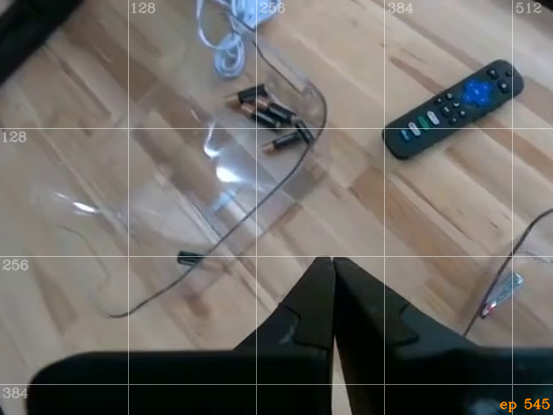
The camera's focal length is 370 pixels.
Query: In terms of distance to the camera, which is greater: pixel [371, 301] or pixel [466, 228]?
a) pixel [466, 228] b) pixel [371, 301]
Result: a) pixel [466, 228]
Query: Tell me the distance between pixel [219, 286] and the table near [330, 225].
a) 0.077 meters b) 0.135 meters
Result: b) 0.135 meters
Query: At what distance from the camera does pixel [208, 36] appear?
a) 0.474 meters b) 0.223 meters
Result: a) 0.474 meters
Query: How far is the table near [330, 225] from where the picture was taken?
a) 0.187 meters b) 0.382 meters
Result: b) 0.382 meters
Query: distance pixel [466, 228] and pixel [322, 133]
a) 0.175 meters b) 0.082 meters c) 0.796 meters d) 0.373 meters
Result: a) 0.175 meters
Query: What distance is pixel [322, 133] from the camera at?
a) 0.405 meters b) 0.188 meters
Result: a) 0.405 meters
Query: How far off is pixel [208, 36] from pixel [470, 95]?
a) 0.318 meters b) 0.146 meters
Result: a) 0.318 meters
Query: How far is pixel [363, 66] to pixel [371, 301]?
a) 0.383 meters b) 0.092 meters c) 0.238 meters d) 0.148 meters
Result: a) 0.383 meters
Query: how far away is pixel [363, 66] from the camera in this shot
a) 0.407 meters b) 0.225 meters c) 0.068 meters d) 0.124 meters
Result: a) 0.407 meters
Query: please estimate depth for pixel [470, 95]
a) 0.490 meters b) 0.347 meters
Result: b) 0.347 meters
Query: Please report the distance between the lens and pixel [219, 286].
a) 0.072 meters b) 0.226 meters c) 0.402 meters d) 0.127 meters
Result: c) 0.402 meters
